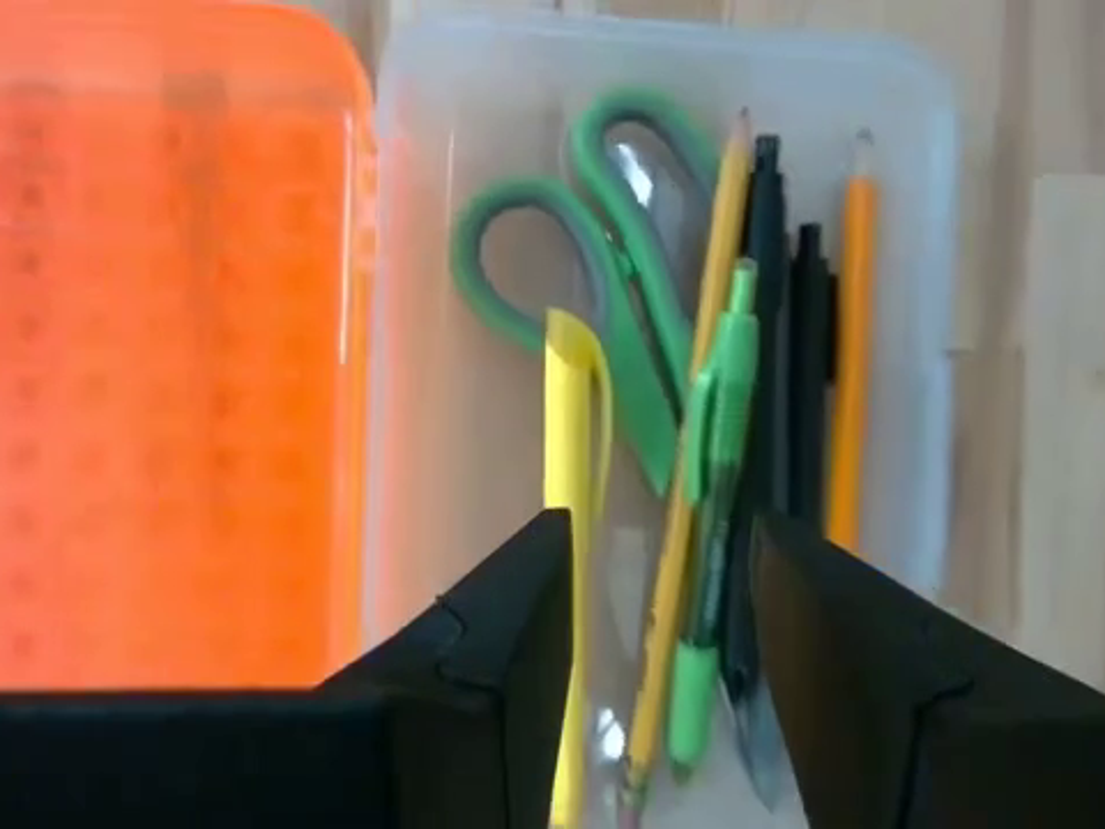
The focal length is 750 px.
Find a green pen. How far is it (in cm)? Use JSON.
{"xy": [721, 394], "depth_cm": 18.1}
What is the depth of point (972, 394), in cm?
21.2
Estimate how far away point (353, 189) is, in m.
0.20
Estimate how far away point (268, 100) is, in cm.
19.6
